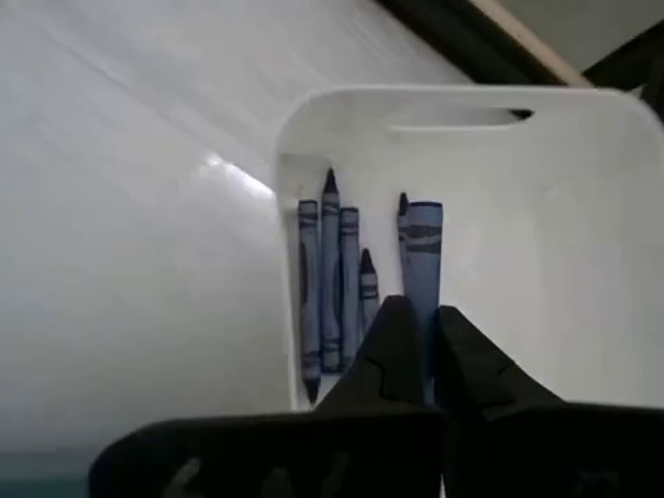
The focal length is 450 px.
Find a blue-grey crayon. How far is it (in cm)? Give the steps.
Position in the image: (331, 282)
Edges: (330, 170), (330, 372)
Apparent size = 372 - 170 = 202 px
Physical size ~ 9.1 cm
Distance = focal length * physical size / apparent size = 450 * 9.1 / 202 = 20.3 cm
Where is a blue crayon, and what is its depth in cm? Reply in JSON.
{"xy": [307, 209], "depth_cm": 20.0}
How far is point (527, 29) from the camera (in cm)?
21.3
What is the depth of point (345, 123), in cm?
20.8
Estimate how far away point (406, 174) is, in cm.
21.4
